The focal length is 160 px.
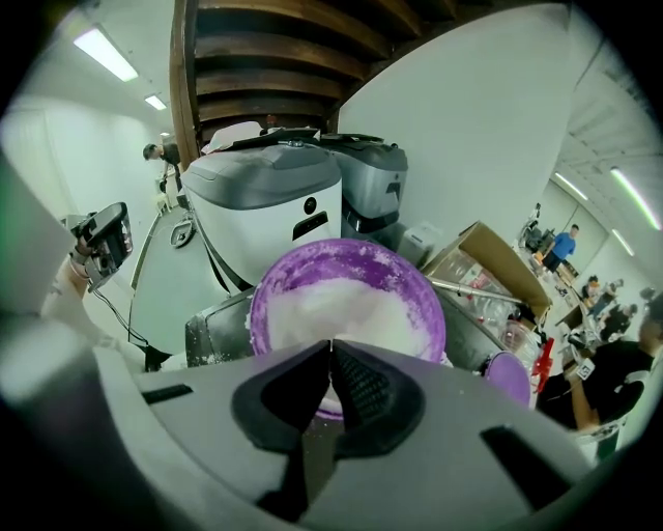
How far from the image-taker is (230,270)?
48.0 cm

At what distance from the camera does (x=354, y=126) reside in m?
1.107

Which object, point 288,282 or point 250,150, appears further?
point 250,150

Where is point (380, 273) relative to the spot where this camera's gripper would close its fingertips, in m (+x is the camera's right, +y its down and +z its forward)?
(0.069, -0.040, 0.084)

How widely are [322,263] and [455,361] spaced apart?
11.91 inches

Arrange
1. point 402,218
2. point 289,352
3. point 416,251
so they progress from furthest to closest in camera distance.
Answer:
1. point 402,218
2. point 416,251
3. point 289,352

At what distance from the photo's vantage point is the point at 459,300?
46.9 cm

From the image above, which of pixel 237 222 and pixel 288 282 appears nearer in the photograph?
pixel 288 282

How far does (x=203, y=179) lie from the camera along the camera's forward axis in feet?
1.017

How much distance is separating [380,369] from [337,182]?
56.3 cm

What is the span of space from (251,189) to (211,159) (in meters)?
0.215

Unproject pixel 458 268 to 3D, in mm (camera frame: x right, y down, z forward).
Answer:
(594, 24, 611)

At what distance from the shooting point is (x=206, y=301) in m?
1.180

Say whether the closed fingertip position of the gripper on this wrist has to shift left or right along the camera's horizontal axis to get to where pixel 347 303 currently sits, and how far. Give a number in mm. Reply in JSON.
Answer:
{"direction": "right", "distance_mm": 28}

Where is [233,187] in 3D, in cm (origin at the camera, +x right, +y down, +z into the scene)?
(-22.2, -17.3, 30.2)

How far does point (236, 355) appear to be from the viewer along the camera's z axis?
21.3 cm

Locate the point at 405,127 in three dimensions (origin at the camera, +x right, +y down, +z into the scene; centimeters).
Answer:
(52.4, -95.7, 82.9)

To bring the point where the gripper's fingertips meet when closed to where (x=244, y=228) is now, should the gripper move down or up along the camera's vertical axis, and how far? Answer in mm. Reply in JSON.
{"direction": "up", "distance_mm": 139}

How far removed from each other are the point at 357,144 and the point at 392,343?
92.6 cm

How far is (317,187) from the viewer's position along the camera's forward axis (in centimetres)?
44.3

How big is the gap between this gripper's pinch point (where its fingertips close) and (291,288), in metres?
0.085

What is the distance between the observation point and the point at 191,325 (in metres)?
0.232

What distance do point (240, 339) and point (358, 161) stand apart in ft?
2.890

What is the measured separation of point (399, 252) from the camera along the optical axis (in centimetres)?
90.6

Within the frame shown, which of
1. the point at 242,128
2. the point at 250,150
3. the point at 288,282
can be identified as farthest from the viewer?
the point at 242,128

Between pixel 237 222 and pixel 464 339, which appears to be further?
pixel 237 222

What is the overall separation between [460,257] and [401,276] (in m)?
0.728
